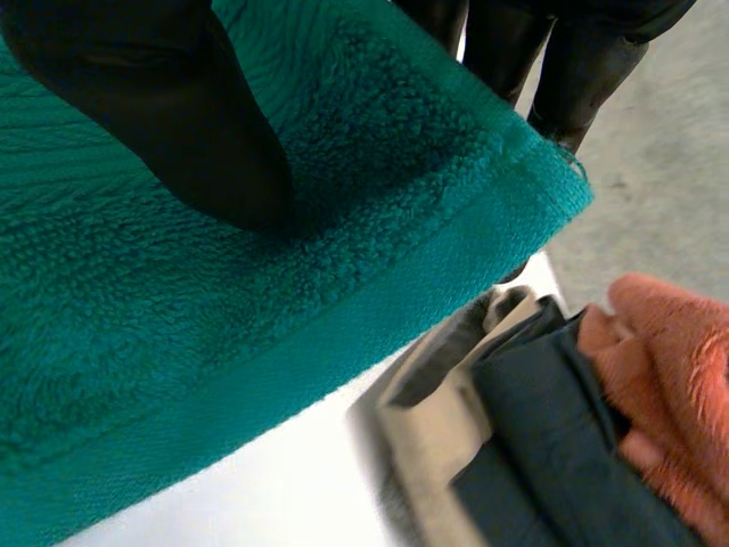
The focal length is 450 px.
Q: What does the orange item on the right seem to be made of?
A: Soft, fluffy fabric
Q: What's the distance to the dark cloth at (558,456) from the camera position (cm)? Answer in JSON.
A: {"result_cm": 17.9}
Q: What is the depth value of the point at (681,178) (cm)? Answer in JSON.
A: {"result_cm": 49.2}
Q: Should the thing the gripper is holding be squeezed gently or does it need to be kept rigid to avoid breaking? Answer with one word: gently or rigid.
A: Gently
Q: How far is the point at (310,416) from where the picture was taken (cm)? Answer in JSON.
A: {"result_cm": 21.2}
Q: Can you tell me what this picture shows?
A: Black gripper fingers are holding the corner of a teal towel above a white surface, with folded beige, dark and orange fabrics nearby and a grey floor in the background.
